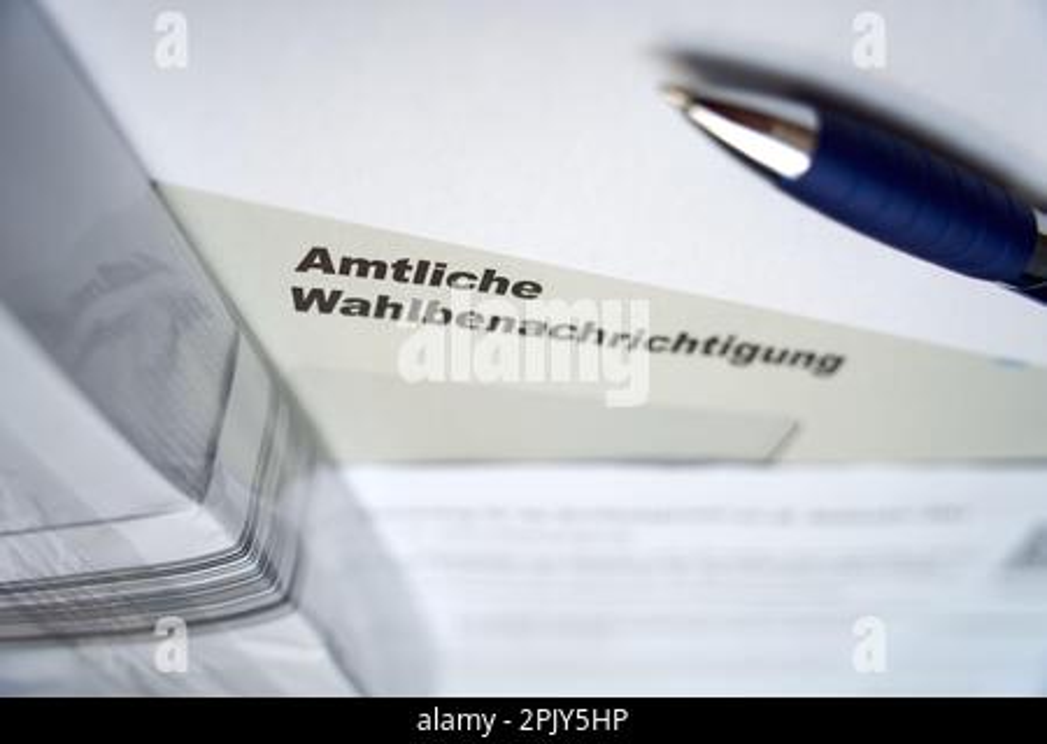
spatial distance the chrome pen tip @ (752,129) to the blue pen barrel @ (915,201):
2.7 centimetres
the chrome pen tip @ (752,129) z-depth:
17.4 centimetres
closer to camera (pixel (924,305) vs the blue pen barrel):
the blue pen barrel
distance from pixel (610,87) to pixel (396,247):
4.1 centimetres
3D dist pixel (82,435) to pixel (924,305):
13.4 centimetres
